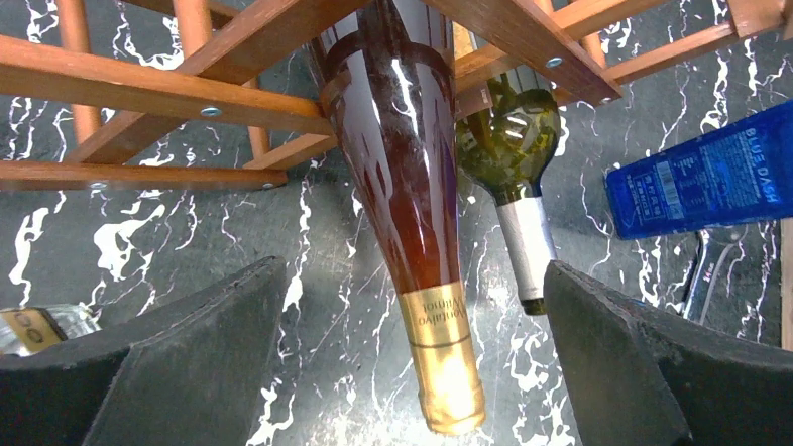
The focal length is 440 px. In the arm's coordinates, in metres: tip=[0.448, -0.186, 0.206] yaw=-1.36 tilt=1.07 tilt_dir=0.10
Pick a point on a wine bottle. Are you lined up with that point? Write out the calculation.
Wine bottle: pixel (508, 132)
Spot straight below the gripper: (397, 275)
Offset right in the image ≈ 0.070 m
Offset up in the image ≈ 0.085 m
Image right, in the arm's axes = (cos(yaw), sin(yaw)) = (cos(-1.36), sin(-1.36)) = (0.209, -0.978)
Image up, in the arm's axes = (-sin(yaw), cos(yaw)) = (0.978, 0.209)
Move = offset right × image right + offset up × image up = 0.070 × (0.209, -0.978) + 0.085 × (0.978, 0.209) = (0.098, -0.051) m
Target = tip + move = (0.448, -0.186) + (0.098, -0.051) = (0.546, -0.237) m
Distance to move = √(0.098² + (-0.051)²) = 0.110 m
Lined up (within 0.02 m)? 0.110 ≥ 0.02, so no
